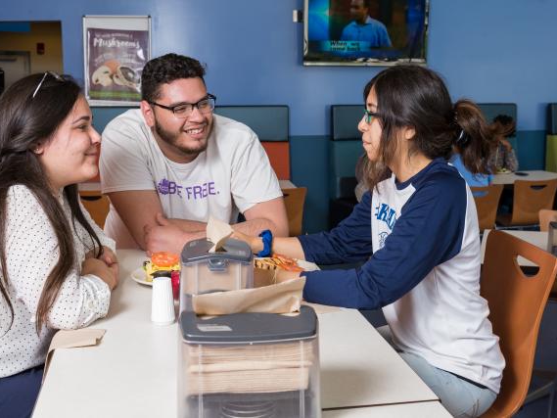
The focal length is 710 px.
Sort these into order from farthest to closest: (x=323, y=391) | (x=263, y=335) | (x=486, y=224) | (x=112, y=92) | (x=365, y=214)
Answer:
(x=112, y=92) > (x=486, y=224) > (x=365, y=214) > (x=323, y=391) > (x=263, y=335)

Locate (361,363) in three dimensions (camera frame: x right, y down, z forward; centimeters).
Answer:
(18, 33, 154)

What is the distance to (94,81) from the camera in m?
6.35

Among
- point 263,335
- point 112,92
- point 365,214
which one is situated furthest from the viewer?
point 112,92

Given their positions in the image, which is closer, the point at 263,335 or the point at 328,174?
the point at 263,335

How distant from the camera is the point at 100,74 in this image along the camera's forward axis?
635 centimetres

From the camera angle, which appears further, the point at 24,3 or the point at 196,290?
the point at 24,3

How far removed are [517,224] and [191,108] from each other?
3.91m

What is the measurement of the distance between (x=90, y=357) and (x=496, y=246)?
142cm

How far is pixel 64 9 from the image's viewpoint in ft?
20.5

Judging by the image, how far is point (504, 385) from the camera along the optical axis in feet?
6.82

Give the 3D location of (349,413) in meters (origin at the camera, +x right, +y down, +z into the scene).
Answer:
(0.13, 0.38, 1.31)

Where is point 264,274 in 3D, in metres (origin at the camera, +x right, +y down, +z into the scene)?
(-0.03, 0.16, 1.72)

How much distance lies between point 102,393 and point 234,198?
155 cm

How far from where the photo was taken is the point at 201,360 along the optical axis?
3.69ft

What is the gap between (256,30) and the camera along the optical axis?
653 centimetres

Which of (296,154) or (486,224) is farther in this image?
(296,154)

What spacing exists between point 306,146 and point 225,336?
576cm

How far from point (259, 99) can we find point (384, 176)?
4588 millimetres

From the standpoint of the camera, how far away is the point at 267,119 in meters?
6.50

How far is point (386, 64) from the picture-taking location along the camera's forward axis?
6789 mm

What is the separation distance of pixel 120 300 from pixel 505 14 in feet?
20.1

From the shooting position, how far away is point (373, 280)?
1.73 meters
